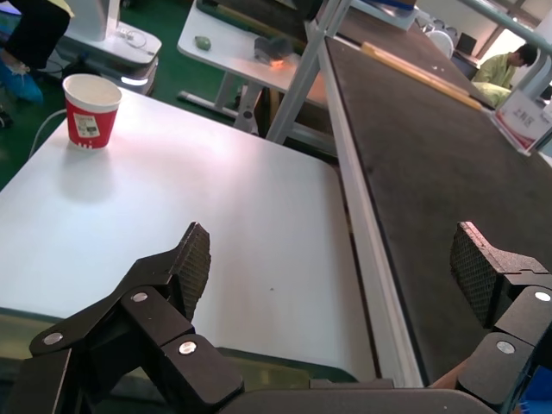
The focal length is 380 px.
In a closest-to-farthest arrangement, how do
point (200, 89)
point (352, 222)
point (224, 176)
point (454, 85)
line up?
1. point (352, 222)
2. point (224, 176)
3. point (454, 85)
4. point (200, 89)

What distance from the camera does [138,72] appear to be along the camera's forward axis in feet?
6.699

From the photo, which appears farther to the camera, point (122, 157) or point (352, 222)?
point (122, 157)

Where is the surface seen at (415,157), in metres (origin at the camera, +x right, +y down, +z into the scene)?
(0.228, -0.081, 0.600)

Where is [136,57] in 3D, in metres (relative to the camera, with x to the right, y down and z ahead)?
(-0.709, -0.766, 1.984)

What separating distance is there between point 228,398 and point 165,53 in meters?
3.052

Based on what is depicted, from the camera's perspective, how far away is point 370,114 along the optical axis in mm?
670

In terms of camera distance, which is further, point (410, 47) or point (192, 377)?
point (410, 47)

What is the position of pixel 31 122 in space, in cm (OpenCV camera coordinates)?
(-107.7, -37.5, 174.0)

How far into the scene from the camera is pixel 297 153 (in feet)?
2.965

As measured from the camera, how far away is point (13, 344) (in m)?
0.379

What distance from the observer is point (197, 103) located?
2392mm

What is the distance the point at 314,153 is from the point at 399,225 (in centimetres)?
79.6

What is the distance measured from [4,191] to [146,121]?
1.002 feet

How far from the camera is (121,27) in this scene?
2.108 metres

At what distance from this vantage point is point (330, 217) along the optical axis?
2.520 feet

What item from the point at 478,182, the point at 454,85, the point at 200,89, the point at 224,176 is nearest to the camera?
the point at 478,182

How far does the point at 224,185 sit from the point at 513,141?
740 mm

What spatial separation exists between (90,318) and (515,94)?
3.963ft

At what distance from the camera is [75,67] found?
194.2 cm

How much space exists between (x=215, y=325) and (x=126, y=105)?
0.522m

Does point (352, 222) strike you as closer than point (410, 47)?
Yes

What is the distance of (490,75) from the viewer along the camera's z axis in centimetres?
324.2
